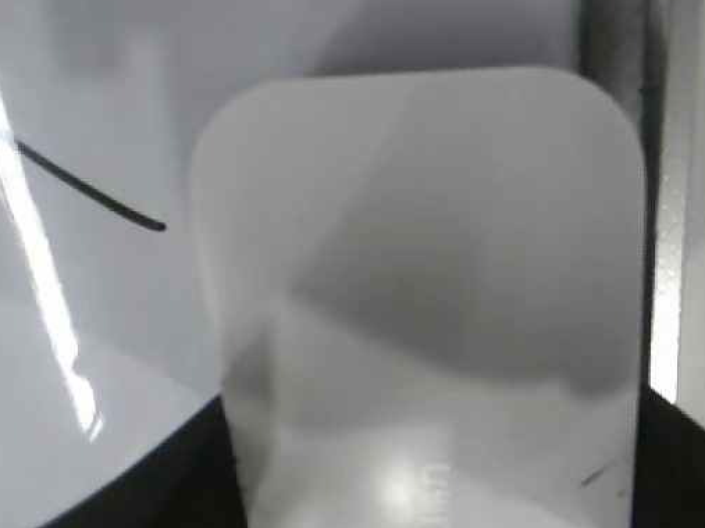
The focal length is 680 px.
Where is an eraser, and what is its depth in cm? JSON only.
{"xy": [424, 339], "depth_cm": 9.4}
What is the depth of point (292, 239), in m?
0.090
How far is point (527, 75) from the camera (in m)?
0.085
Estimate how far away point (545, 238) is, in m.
0.090
